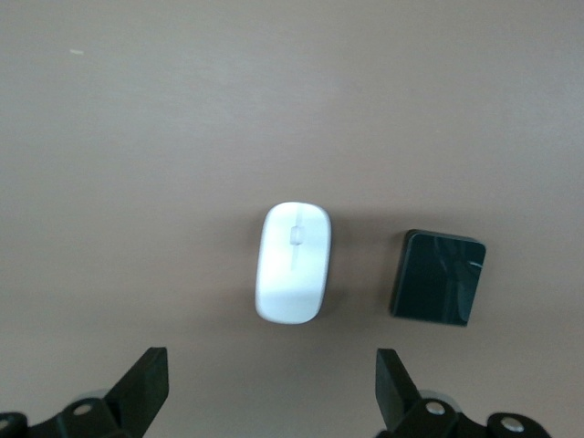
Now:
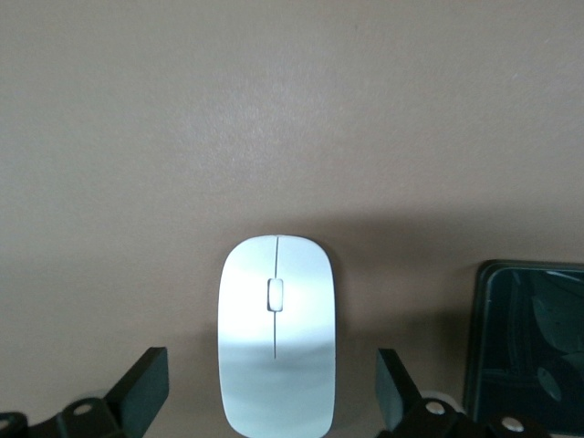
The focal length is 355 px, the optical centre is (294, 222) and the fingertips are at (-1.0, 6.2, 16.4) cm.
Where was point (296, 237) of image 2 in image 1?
[310, 205]
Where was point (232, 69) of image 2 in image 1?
[272, 89]
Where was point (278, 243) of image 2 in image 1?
[300, 207]
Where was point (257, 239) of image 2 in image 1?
[287, 203]
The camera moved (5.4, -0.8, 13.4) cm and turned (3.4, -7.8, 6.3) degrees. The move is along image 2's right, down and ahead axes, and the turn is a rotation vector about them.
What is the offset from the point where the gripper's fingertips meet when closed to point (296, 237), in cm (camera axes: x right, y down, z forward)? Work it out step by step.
Match in image 1: (310, 205)
Lens distortion: small
Corrected for the turn = (310, 205) rotated by (-3.4, 7.8, -6.3) degrees = (358, 222)
Shift in x = 358 − 296 = 62 px
Pixels from centre = 358 − 294 = 64 px
Depth = (focal length × move right − pixels from centre × move ahead) / shift = (355 × 5.4 − 64 × 13.4) / 62 = (1917 − 857.6) / 62 = 1059.4 / 62 = 17.1 cm
Right of the camera = (x − centre x) × depth / focal length = (296 − 294) × 17.1 / 355 = 0.1 cm
Down from the camera = (y − centre y) × depth / focal length = (237 − 222) × 17.1 / 355 = 0.7 cm
From the fingertips = (right, down, depth) − fingertips = (0.1, 0.7, 17.1) − (-1.0, 6.2, 16.4) = (1.1, -5.5, 0.7) cm
Would closing now pinch that exact spot? no
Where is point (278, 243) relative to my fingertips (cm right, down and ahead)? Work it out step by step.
Match in image 1: (300, 207)
Lens distortion: small
Corrected for the turn = (300, 207) rotated by (-3.4, 7.8, -6.3) degrees = (348, 225)
Shift in x = 348 − 278 = 70 px
Pixels from centre = 348 − 294 = 54 px
Depth = (focal length × move right − pixels from centre × move ahead) / shift = (355 × 5.4 − 54 × 13.4) / 70 = (1917 − 723.6) / 70 = 1193.4 / 70 = 17.0 cm
Right of the camera = (x − centre x) × depth / focal length = (278 − 294) × 17.0 / 355 = -0.8 cm
Down from the camera = (y − centre y) × depth / focal length = (243 − 222) × 17.0 / 355 = 1.0 cm
From the fingertips = (right, down, depth) − fingertips = (-0.8, 1.0, 17.0) − (-1.0, 6.2, 16.4) = (0.2, -5.2, 0.6) cm
Would closing now pinch that exact spot? no
